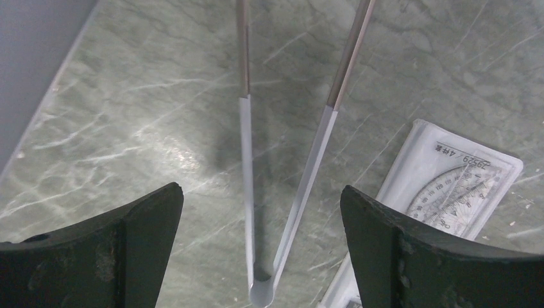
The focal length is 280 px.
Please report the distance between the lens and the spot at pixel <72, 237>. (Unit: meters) Close to 0.077 m.
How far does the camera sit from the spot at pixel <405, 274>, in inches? It's roughly 3.0 in from the lens.
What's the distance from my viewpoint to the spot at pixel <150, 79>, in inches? 6.7 in from the camera.
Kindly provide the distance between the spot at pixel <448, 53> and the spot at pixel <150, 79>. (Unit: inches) approx 7.2 in
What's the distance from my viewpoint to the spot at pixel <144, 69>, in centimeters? It's about 16.8 cm away.
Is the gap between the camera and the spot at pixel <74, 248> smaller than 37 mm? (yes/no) no
